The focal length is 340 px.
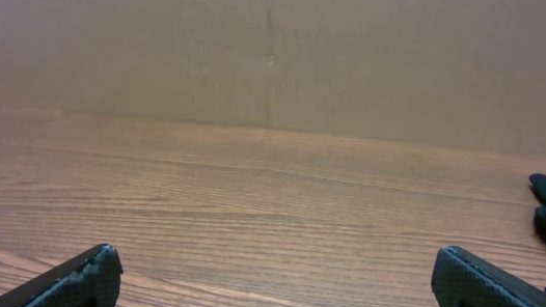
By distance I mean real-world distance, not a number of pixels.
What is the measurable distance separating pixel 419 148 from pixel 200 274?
0.434m

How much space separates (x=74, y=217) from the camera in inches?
15.85

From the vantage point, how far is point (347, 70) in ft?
1.860

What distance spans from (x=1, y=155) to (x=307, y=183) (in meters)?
0.483

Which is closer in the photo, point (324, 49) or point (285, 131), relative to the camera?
point (324, 49)

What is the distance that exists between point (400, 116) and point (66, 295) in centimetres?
59.0

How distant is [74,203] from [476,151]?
0.628 m

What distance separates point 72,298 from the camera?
75mm

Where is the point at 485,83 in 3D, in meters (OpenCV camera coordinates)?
(0.347, -0.114, 0.537)

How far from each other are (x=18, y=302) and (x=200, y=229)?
1.094ft

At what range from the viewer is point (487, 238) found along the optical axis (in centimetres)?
38.5

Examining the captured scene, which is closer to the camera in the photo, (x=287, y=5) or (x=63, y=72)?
(x=287, y=5)

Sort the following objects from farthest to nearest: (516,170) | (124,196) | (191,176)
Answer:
(516,170)
(191,176)
(124,196)

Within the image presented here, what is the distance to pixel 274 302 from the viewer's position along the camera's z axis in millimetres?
305

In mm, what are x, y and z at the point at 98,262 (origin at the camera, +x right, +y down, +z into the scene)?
(-44, 28, 86)

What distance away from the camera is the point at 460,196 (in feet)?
1.506

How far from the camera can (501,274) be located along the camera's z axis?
0.073 meters

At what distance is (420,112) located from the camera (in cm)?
58.0

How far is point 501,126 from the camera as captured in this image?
1.857 feet

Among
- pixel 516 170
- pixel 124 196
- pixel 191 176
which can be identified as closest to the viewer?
pixel 124 196

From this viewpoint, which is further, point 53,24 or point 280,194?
point 53,24

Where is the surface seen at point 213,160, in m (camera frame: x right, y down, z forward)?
(-0.093, 0.010, 0.531)

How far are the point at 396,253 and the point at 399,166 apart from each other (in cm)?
20.1
